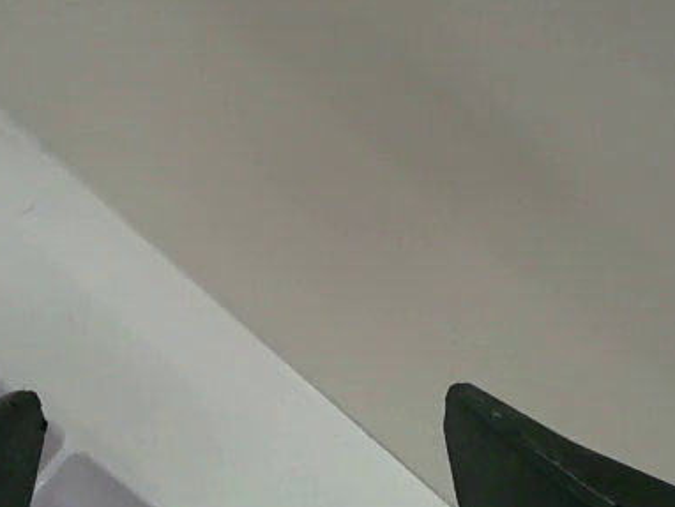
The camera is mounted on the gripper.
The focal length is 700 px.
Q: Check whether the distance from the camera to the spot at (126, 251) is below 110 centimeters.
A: Yes
